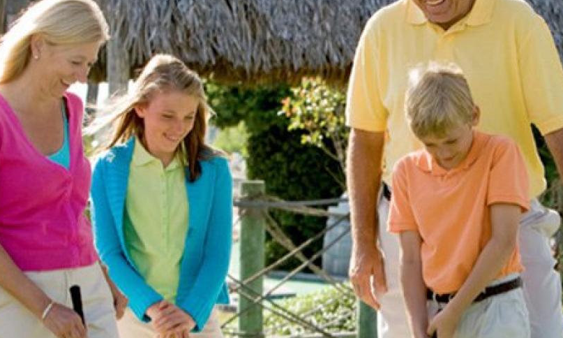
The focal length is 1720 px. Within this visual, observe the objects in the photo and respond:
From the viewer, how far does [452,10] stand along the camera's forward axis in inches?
176

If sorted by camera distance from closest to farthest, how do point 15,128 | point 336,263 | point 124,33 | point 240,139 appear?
point 15,128, point 124,33, point 336,263, point 240,139

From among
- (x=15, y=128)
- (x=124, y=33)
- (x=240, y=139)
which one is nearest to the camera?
(x=15, y=128)

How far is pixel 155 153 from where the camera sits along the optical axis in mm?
4959

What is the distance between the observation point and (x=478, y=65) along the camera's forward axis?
14.8 ft

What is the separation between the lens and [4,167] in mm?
4179

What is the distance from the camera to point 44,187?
4212 millimetres

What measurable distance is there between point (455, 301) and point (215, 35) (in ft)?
18.0

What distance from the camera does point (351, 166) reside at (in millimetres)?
4766

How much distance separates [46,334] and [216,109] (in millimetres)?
12663

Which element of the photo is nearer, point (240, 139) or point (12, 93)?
point (12, 93)

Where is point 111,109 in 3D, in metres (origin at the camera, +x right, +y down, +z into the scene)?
(-0.50, -0.17, 5.10)

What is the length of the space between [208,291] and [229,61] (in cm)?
490

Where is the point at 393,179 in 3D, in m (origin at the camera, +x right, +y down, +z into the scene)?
(0.29, 0.03, 4.42)

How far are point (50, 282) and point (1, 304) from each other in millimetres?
134

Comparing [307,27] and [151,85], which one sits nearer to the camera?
[151,85]

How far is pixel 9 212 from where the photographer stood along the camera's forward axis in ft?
13.8

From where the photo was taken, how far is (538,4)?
1036 centimetres

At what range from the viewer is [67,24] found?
4.17 meters

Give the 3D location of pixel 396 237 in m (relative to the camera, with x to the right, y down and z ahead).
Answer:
(0.31, 0.19, 4.61)

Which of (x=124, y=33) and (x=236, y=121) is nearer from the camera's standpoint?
(x=124, y=33)

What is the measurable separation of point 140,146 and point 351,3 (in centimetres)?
517

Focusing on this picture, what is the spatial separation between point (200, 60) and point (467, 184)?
17.6 feet
